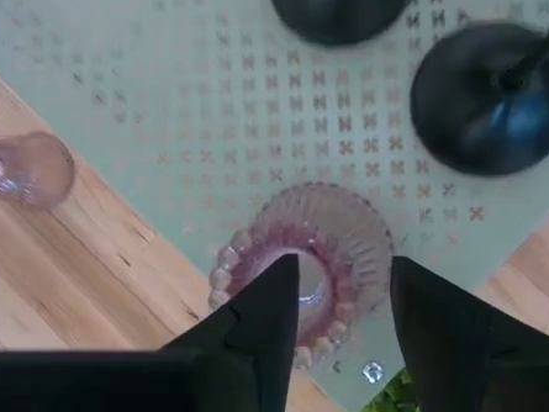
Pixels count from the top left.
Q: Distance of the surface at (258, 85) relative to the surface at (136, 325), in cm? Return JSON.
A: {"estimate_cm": 25.3}
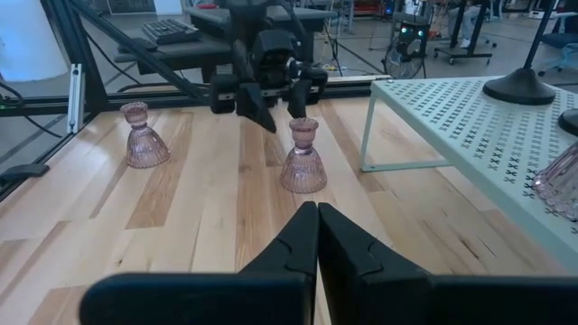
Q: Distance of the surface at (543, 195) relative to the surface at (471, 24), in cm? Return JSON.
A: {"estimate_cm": 497.4}
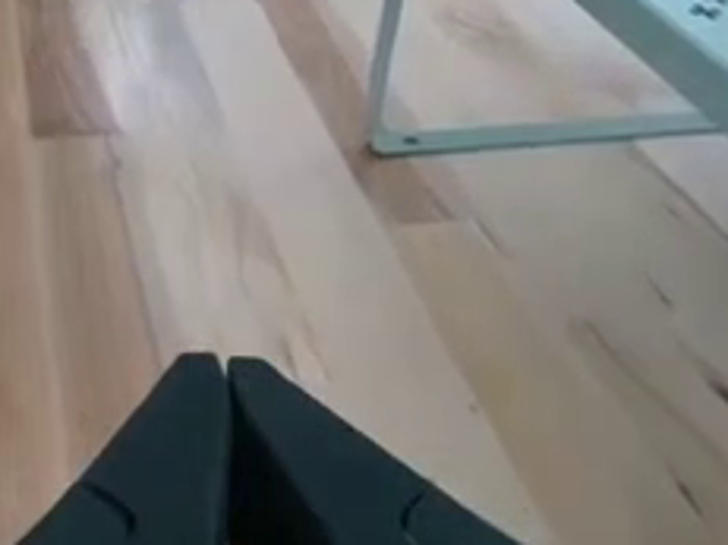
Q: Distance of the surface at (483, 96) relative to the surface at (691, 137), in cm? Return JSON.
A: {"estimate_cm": 9.0}
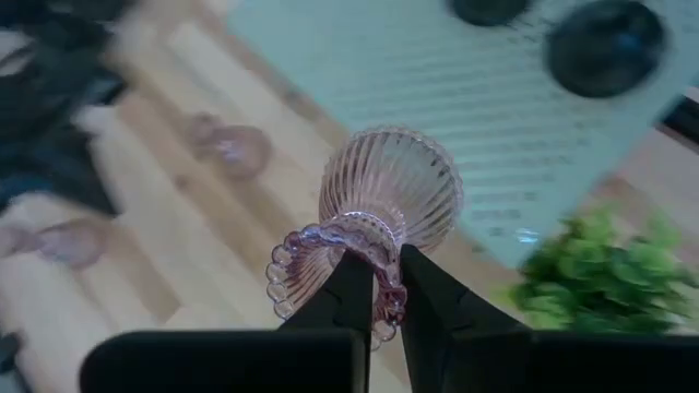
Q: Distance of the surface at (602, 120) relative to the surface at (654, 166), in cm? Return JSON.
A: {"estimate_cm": 16.3}
